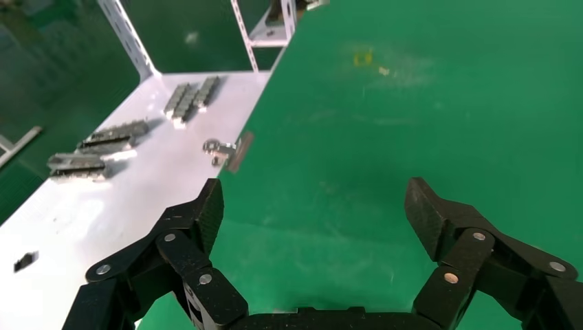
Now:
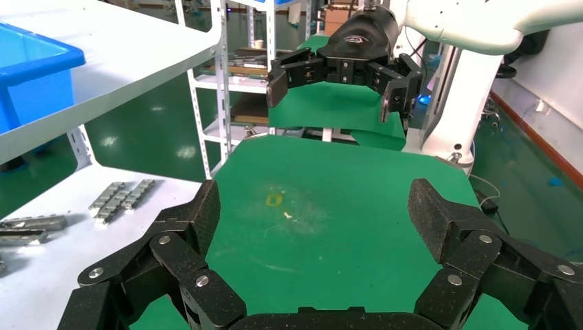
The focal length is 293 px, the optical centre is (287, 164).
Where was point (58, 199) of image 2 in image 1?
[133, 110]
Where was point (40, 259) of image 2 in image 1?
[135, 161]
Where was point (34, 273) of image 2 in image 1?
[133, 173]
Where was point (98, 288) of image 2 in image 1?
on the gripper
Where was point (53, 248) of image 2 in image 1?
[143, 150]
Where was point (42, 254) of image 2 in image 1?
[136, 156]
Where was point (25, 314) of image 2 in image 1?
[140, 205]
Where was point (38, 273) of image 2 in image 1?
[139, 173]
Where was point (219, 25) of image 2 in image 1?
out of view
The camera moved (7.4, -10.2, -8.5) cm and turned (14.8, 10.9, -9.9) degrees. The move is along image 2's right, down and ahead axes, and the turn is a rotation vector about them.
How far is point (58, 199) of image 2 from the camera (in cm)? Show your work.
In image 1: (133, 110)
Lens distortion: too large to triangulate
Estimated depth: about 66.1 cm
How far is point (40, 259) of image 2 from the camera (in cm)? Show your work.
In image 1: (135, 161)
Lens distortion: too large to triangulate
Estimated depth: about 53.3 cm
